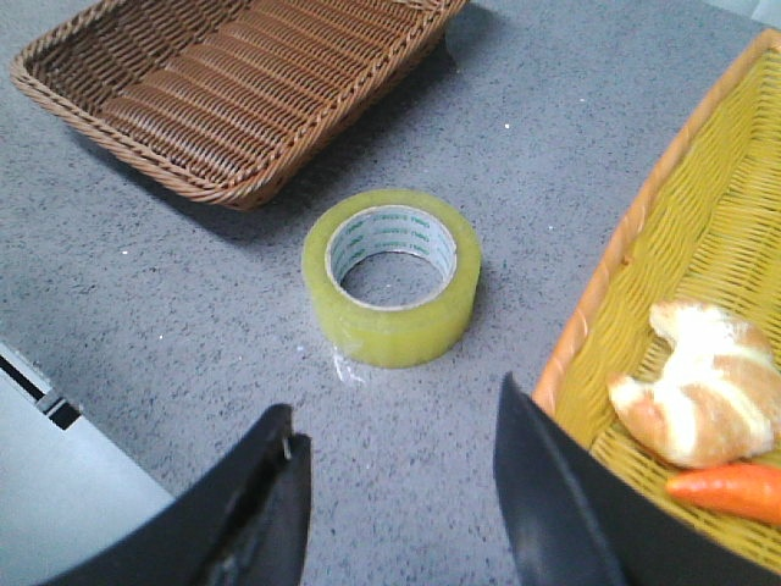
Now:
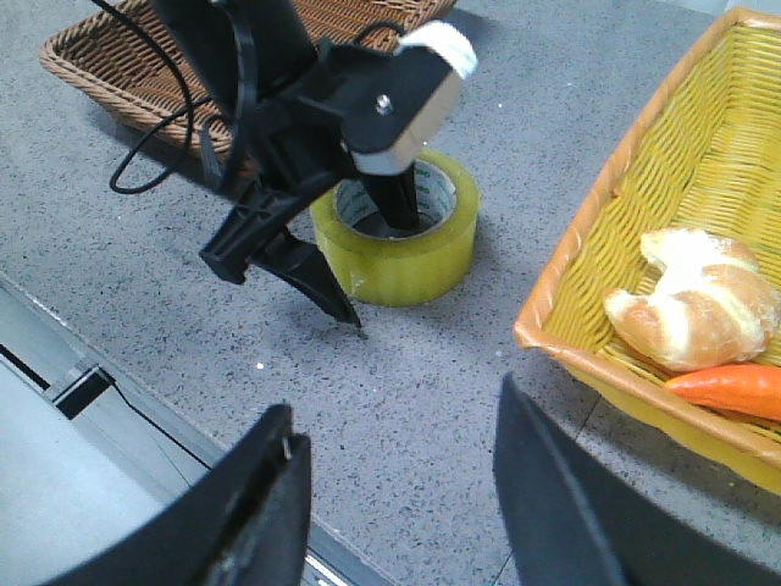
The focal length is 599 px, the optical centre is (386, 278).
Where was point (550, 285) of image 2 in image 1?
[553, 384]
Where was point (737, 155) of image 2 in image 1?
[758, 198]
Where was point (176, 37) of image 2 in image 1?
moved
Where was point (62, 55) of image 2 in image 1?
[35, 70]
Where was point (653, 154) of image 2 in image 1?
[668, 207]
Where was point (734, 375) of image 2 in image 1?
[739, 479]
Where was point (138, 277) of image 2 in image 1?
[123, 328]
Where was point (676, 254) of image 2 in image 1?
[687, 335]
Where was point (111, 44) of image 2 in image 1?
[89, 51]
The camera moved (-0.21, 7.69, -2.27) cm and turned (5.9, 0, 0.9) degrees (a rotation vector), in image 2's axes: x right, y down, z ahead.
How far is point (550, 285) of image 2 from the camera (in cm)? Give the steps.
In image 1: (553, 384)
Lens distortion: small
Corrected for the turn = (553, 384) rotated by (-5.9, 0, -0.9) degrees = (559, 446)
Disparity in y = 446 − 285 = 161 px
Pixels from centre = 446 − 278 = 168 px
Depth = (focal length × move down − pixels from centre × move ahead) / disparity = (599 × 7.69 − 168 × (-2.27)) / 161 = (4606.31 − (-381.36)) / 161 = 4987.67 / 161 = 31.0 cm
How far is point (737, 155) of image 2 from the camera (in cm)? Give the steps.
In image 1: (758, 198)
Lens distortion: small
Corrected for the turn = (758, 198) rotated by (-5.9, 0, -0.9) degrees = (754, 254)
Disparity in y = 254 − 155 = 99 px
Pixels from centre = 254 − 278 = -24 px
Depth = (focal length × move down − pixels from centre × move ahead) / disparity = (599 × 7.69 − (-24) × (-2.27)) / 99 = (4606.31 − 54.48) / 99 = 4551.83 / 99 = 46.0 cm
